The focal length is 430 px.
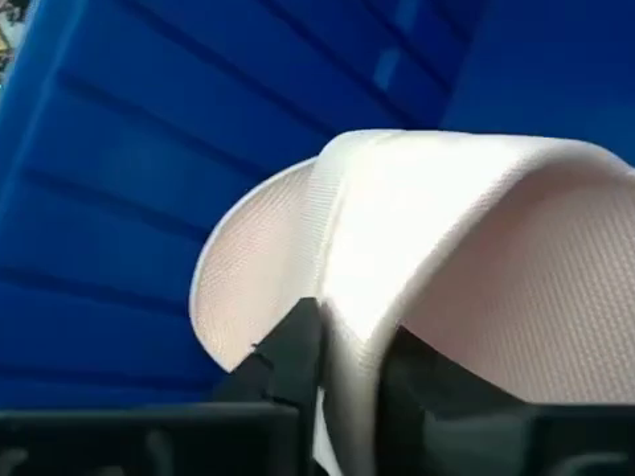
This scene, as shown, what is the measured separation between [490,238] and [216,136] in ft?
0.342

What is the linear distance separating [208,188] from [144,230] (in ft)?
0.095

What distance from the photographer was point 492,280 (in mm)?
119

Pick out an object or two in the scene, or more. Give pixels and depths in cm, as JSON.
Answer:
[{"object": "pink slide", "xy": [502, 238], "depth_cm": 11.4}]

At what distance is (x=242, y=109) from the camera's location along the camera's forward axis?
6.62 inches

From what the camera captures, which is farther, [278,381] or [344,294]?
[344,294]

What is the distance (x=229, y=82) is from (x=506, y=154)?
0.370ft

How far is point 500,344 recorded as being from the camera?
12.2 cm

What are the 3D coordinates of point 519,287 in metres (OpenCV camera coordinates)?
(0.054, 0.013, 0.118)

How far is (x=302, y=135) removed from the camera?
0.184m

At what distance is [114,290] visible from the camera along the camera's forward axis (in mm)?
148

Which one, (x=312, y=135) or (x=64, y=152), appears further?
(x=312, y=135)

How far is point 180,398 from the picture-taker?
6.74 inches

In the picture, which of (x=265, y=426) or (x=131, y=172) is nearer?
(x=265, y=426)

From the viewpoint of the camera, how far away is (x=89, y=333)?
5.73 inches

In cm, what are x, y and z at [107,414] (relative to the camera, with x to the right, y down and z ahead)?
(-1.7, 1.4, 3.3)

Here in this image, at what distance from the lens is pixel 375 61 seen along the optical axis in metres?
0.202

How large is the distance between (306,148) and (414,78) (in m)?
0.076
